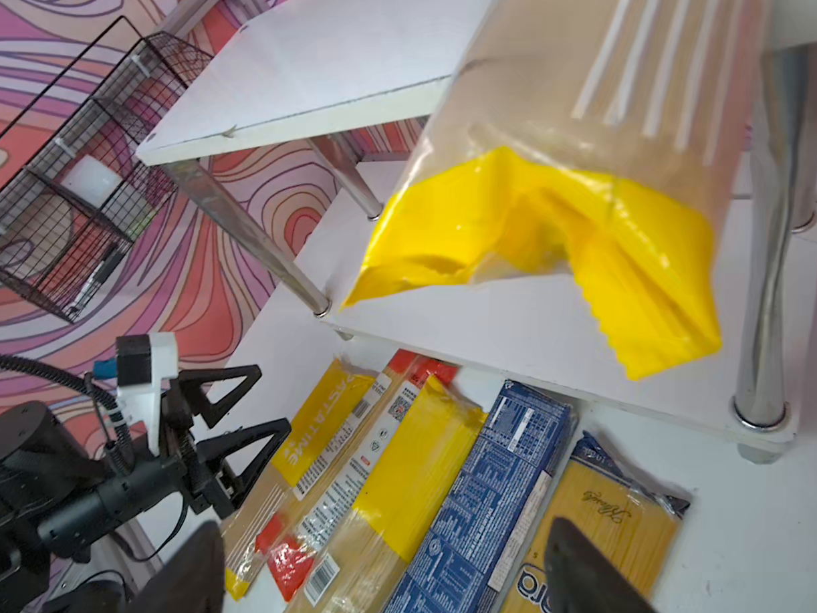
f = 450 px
To get my fingers lined up with the Barilla box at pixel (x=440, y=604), which way and how far do I move sideways in centimeters?
Answer: right: 5.5
For alignment with the Barilla box, how much vertical motion in the tool frame does the gripper need in centimeters?
Answer: down: 29.5
I need the approach-axis distance from the fingertips to the Barilla box. Give it in centimeters. Just the number.
Answer: 15.6
